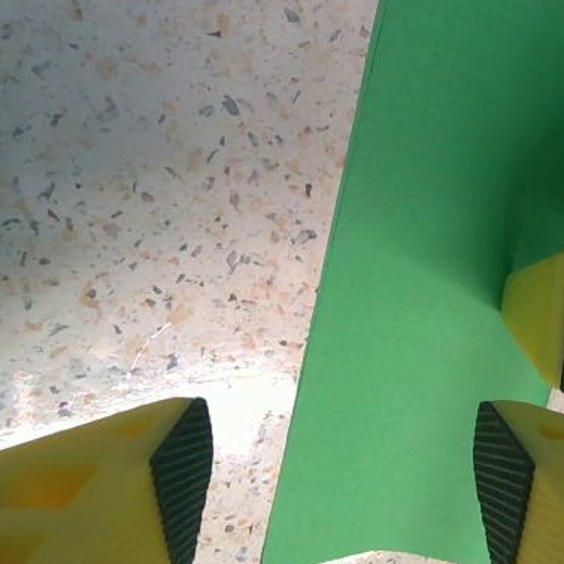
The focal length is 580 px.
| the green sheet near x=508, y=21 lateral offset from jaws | right by 50 mm |
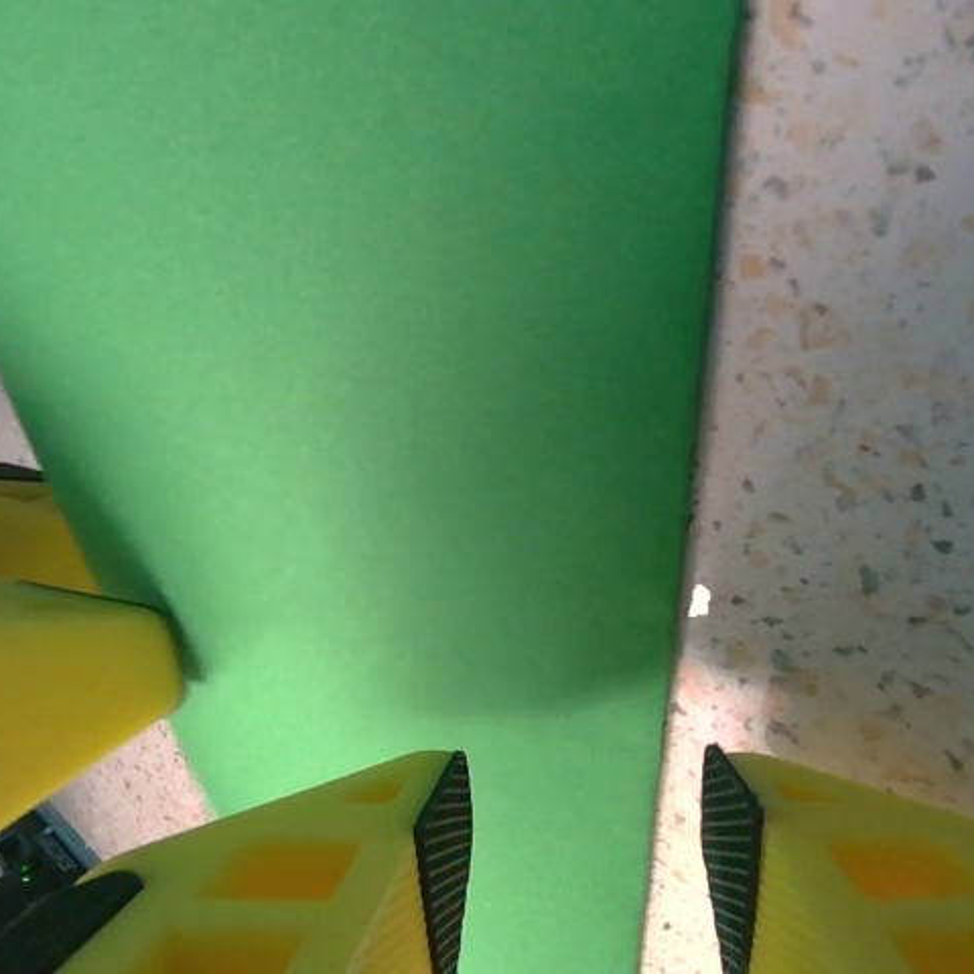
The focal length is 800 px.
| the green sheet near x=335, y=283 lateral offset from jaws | left by 36 mm |
